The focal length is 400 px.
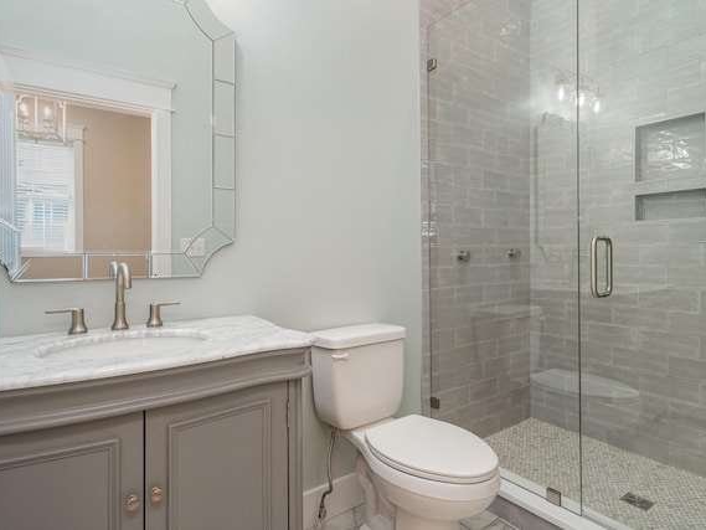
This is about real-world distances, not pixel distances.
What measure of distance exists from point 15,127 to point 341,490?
5.99 feet

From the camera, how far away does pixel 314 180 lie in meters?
1.75

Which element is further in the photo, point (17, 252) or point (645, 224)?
point (645, 224)

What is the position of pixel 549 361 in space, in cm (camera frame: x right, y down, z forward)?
(114, 56, 235)

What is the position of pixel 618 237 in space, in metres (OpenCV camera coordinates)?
(1.45, -0.15, 2.20)

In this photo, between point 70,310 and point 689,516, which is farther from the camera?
point 689,516

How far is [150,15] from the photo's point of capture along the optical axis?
4.48 feet

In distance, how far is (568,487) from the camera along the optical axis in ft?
5.76

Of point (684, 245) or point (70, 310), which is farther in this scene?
point (684, 245)

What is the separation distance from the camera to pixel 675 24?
1.98 metres

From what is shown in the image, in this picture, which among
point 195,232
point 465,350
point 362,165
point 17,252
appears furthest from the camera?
point 465,350

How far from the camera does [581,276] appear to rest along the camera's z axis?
2.29m

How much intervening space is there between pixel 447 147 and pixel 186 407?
182cm

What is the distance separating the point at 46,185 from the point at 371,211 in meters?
1.25

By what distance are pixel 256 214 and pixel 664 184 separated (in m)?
2.04

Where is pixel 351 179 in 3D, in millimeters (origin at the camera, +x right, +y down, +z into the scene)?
(-6, -399, 1870)

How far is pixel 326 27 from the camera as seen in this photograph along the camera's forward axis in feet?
5.83

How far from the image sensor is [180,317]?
1.43 m

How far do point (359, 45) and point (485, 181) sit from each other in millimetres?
997

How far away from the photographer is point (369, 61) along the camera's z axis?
76.1 inches

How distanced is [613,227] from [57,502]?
8.42 ft

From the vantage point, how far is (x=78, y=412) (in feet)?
2.70

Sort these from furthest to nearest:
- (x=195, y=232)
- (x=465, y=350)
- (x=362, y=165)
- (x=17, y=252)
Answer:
(x=465, y=350)
(x=362, y=165)
(x=195, y=232)
(x=17, y=252)
